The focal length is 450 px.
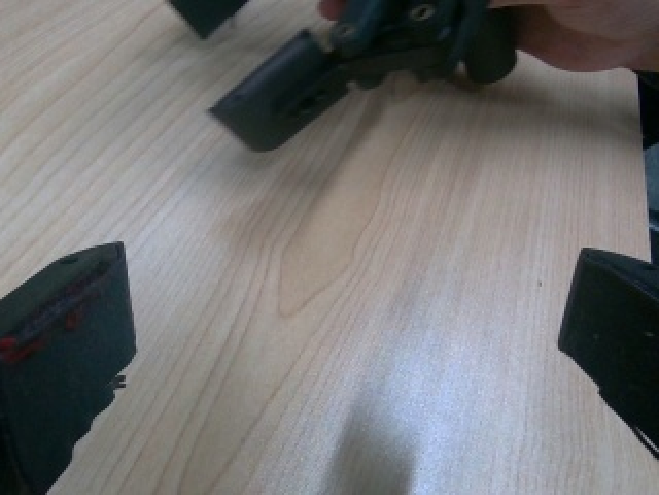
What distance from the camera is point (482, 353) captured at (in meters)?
0.15

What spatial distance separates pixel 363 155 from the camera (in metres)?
0.19

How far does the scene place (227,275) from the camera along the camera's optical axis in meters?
0.14

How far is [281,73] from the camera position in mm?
134

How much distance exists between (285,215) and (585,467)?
4.86 inches

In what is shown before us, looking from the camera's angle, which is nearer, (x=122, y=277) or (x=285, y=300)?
(x=122, y=277)

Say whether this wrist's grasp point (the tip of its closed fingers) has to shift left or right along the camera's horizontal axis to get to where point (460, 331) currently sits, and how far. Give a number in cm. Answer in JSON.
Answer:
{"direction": "right", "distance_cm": 4.1}

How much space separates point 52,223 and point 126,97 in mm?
67

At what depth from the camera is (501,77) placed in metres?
0.22

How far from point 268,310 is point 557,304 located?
107 millimetres

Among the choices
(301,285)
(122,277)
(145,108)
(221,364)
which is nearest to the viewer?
(122,277)

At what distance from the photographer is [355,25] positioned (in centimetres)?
12.7

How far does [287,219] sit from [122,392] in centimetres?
7.9

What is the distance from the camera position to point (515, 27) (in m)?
0.21

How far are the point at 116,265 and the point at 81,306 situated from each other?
1.1 cm

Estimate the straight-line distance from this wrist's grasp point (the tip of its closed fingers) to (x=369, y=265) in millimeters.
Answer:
48

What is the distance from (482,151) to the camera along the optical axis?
0.694 feet

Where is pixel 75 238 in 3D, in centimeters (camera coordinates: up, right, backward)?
(0.3, -8.2, -13.9)

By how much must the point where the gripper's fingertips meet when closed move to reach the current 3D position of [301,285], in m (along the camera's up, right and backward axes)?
(-0.005, -0.013, -0.035)

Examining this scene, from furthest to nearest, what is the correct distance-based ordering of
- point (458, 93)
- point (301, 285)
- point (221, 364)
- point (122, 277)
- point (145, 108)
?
point (458, 93) → point (145, 108) → point (301, 285) → point (221, 364) → point (122, 277)

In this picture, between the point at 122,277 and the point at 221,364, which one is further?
the point at 221,364

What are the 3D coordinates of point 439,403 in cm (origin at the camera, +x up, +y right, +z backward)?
(-4.7, 3.3, -13.7)

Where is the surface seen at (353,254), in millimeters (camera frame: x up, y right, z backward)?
(-3, 8, -161)

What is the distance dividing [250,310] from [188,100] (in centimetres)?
10.2

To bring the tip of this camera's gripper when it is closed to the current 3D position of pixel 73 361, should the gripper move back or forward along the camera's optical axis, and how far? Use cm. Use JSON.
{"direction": "back", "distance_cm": 5.0}

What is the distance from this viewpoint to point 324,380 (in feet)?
0.43
